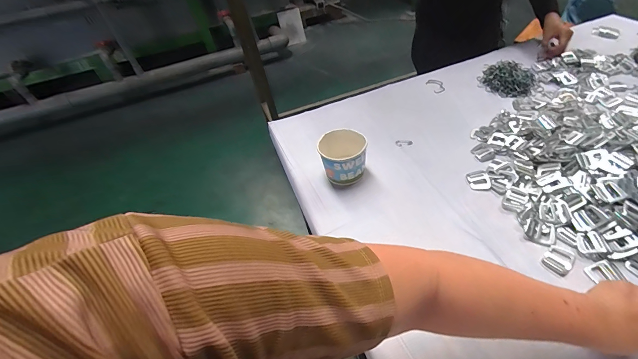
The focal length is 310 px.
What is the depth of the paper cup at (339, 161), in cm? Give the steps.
Edges: (343, 128), (343, 186)
Physical span ≈ 11.4 cm
Span in the image = 186 − 128 = 58 px
Depth = focal length × physical span / span in the image = 310 × 11.4 / 58 = 60.9 cm
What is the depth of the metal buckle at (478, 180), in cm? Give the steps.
Edges: (466, 180), (491, 180)
Physical span ≈ 4.6 cm
Span in the image = 491 − 466 = 25 px
Depth = focal length × physical span / span in the image = 310 × 4.6 / 25 = 57.0 cm
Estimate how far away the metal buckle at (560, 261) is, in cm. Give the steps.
Edges: (544, 252), (572, 269)
Physical span ≈ 4.8 cm
Span in the image = √((572 − 544)² + (269 − 252)²) = 33 px
Depth = focal length × physical span / span in the image = 310 × 4.8 / 33 = 45.1 cm
